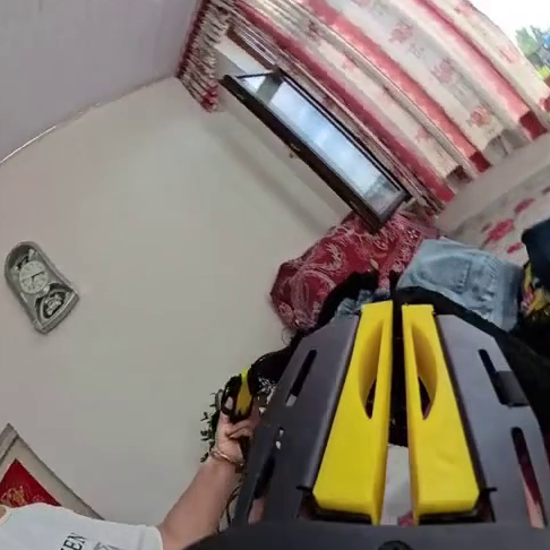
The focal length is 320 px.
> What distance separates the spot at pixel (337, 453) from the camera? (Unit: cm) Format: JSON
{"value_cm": 6.2}
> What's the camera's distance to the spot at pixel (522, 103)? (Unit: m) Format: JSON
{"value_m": 1.182}
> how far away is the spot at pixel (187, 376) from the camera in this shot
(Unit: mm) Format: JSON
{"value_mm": 1631}
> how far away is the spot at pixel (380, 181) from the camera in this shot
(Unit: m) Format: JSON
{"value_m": 1.969}
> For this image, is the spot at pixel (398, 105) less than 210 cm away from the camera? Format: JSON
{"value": true}
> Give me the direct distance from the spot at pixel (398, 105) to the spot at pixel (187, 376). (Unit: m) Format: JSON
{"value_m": 1.909}
